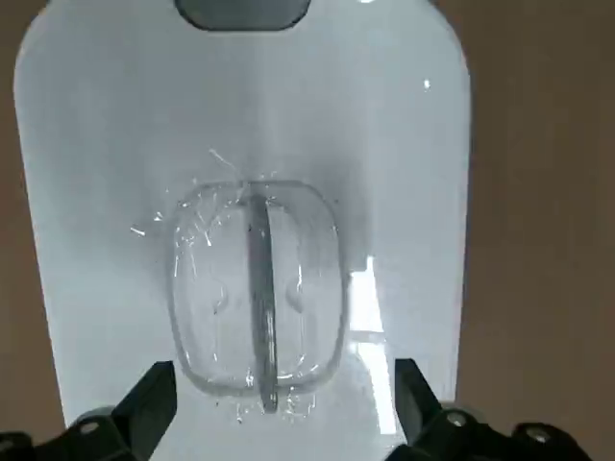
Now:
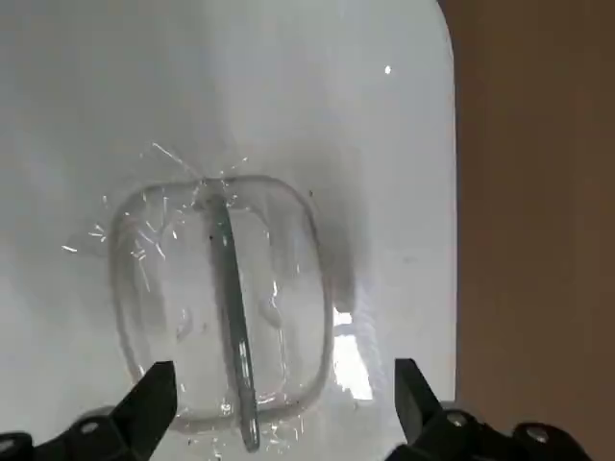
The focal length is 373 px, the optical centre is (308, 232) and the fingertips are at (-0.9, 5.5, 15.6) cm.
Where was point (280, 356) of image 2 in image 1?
[300, 338]
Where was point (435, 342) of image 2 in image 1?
[437, 339]
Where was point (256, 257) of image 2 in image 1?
[286, 248]
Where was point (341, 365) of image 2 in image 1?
[353, 351]
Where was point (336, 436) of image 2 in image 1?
[344, 415]
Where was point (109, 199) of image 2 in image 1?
[170, 192]
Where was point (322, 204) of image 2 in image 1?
[345, 209]
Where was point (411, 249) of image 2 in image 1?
[419, 253]
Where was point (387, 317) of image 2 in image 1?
[394, 312]
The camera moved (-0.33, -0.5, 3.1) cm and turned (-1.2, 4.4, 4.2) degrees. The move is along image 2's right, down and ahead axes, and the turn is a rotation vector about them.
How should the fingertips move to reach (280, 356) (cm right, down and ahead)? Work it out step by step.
Match in image 1: (300, 338)
Lens distortion: small
With the camera's turn undone = (300, 338) rotated by (1.2, -4.4, -4.2) degrees = (279, 331)
Shift in y = 331 - 356 = -25 px
Pixels from centre = 331 - 232 = 99 px
Depth = (focal length * move down - pixels from centre * move ahead) / shift = (373 * (-0.5) - 99 * 3.1) / (-25) = (-186.5 - 306.9) / (-25) = -493.4 / (-25) = 19.7 cm
Right of the camera = (x - centre x) * depth / focal length = (280 - 308) * 19.7 / 373 = -1.5 cm
Down from the camera = (y - centre y) * depth / focal length = (356 - 232) * 19.7 / 373 = 6.5 cm
From the fingertips = (right, down, depth) - fingertips = (-1.5, 6.5, 19.7) - (-0.9, 5.5, 15.6) = (-0.6, 1.0, 4.1) cm
If I closed now, would that point be between the fingertips? no
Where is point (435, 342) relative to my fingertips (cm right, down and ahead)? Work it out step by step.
Match in image 1: (437, 339)
Lens distortion: small
With the camera's turn undone = (437, 339) rotated by (1.2, -4.4, -4.2) degrees = (412, 320)
Shift in x = 412 - 435 = -23 px
Pixels from centre = 412 - 308 = 104 px
Depth = (focal length * move right - pixels from centre * move ahead) / shift = (373 * (-0.33) - 104 * 3.1) / (-23) = (-123.09 - 322.4) / (-23) = -445.49 / (-23) = 19.4 cm
Right of the camera = (x - centre x) * depth / focal length = (435 - 308) * 19.4 / 373 = 6.6 cm
Down from the camera = (y - centre y) * depth / focal length = (342 - 232) * 19.4 / 373 = 5.7 cm
From the fingertips = (right, down, depth) - fingertips = (6.6, 5.7, 19.4) - (-0.9, 5.5, 15.6) = (7.5, 0.2, 3.8) cm
If I closed now, would that point be between the fingertips? no
